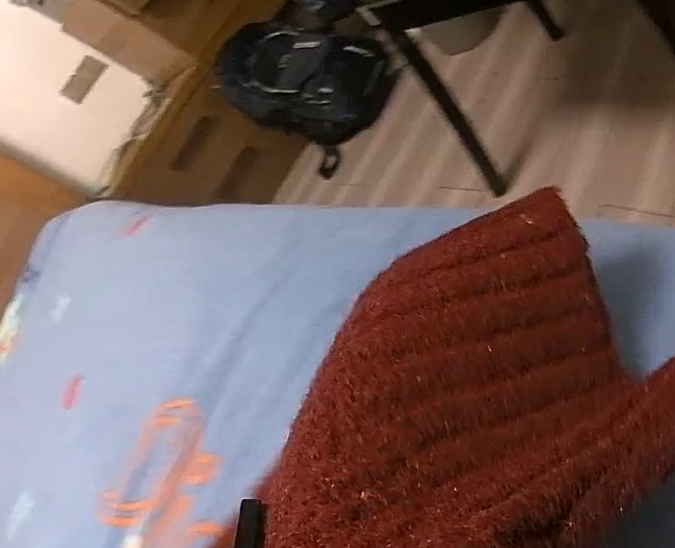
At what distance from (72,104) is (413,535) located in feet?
6.206

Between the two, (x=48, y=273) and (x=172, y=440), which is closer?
(x=172, y=440)

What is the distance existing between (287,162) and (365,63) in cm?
41.1

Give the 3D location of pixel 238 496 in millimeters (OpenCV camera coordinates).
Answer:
(-33, 74, 158)

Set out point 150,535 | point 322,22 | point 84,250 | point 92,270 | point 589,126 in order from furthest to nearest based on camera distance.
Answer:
point 322,22
point 589,126
point 84,250
point 92,270
point 150,535

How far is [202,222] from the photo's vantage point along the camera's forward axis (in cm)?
33.6

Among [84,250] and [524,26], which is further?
[524,26]

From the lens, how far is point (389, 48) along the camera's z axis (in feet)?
4.628

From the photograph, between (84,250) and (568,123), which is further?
(568,123)

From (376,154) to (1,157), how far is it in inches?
47.65

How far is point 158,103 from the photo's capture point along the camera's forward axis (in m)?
1.468

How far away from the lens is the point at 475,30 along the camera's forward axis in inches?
47.52

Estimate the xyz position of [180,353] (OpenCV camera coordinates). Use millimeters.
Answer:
(-81, 40, 252)

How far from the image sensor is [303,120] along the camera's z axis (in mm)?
1365

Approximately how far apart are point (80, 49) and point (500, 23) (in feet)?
4.516

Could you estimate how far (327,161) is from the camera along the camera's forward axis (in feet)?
4.687

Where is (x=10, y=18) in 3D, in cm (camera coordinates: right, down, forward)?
(-109.9, -99.1, 138.9)

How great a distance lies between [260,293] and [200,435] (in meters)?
0.067

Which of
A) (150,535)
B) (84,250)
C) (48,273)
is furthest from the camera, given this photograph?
(48,273)

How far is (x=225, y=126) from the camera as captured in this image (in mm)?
1486

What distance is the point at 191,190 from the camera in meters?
1.455

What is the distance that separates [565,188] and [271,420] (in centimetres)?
80.6

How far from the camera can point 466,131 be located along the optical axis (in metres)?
0.824
